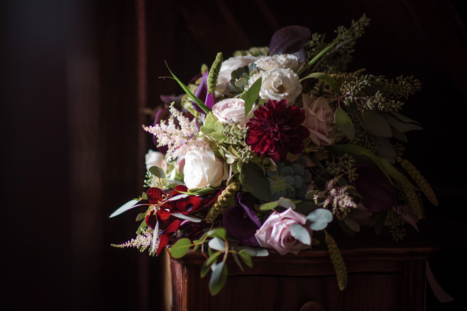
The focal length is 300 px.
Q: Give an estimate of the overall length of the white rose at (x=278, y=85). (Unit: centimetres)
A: Looks like 7.6 centimeters.
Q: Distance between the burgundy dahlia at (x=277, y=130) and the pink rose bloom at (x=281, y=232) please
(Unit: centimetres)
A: They're about 13.0 centimeters apart.
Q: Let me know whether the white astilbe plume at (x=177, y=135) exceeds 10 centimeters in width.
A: No
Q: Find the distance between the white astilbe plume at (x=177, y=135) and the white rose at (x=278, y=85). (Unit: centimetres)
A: I'd say 16.9 centimeters.
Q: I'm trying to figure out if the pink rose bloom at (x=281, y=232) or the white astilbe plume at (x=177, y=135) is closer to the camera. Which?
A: The pink rose bloom is the nearer one.
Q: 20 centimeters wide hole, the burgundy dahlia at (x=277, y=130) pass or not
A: Yes
